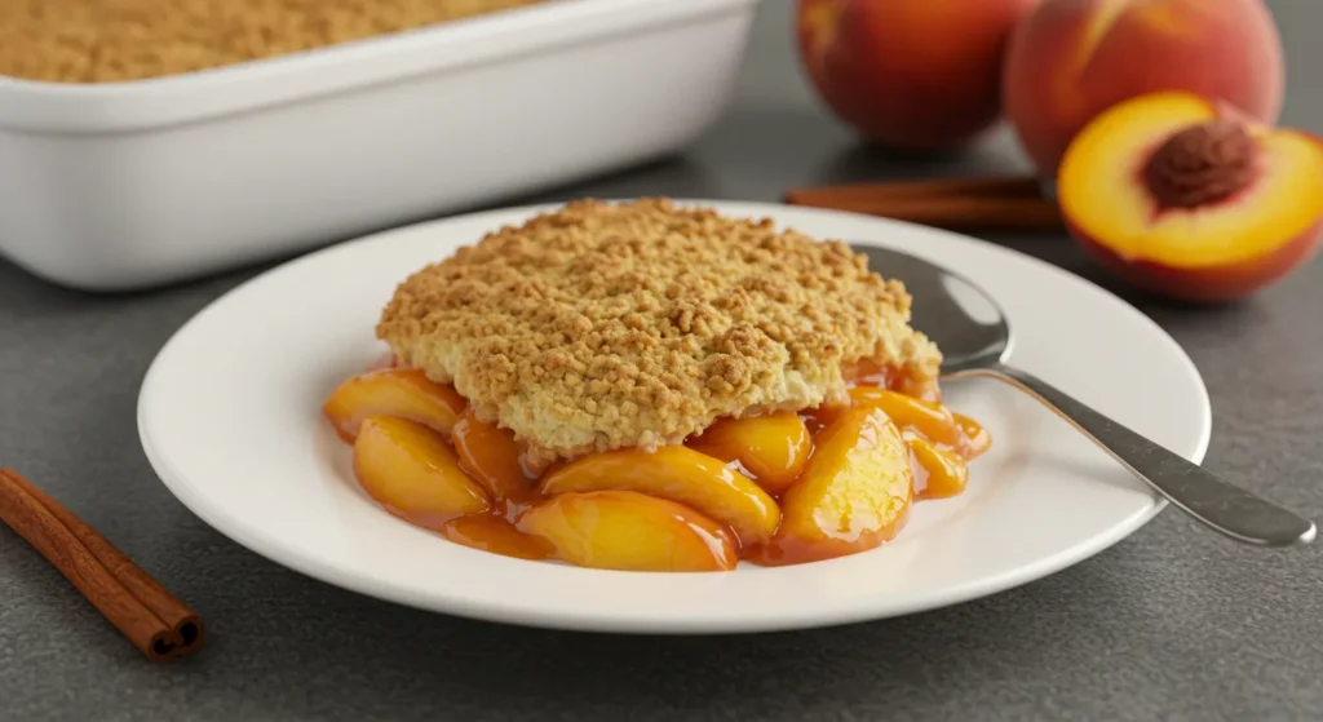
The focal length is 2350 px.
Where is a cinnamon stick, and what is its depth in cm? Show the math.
Location: (942, 204)
Edge pixels: (786, 196), (1058, 209)
Size in the image = √((1058 − 786)² + (209 − 196)²) = 272 px
Real size ≈ 8.6 cm
Distance = focal length × real size / size in the image = 2350 × 8.6 / 272 = 74.3 cm
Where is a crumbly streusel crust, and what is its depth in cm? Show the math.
Location: (647, 326)
Edge pixels: (377, 330), (910, 318)
Size in the image = √((910 − 377)² + (330 − 318)²) = 533 px
Real size ≈ 11.7 cm
Distance = focal length × real size / size in the image = 2350 × 11.7 / 533 = 51.6 cm
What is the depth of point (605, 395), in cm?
48.8
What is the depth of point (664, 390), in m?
0.485
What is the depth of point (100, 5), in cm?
69.6
